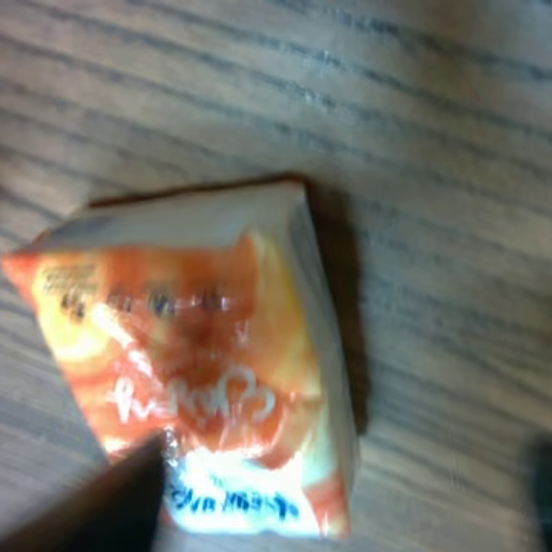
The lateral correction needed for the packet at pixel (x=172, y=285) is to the left.
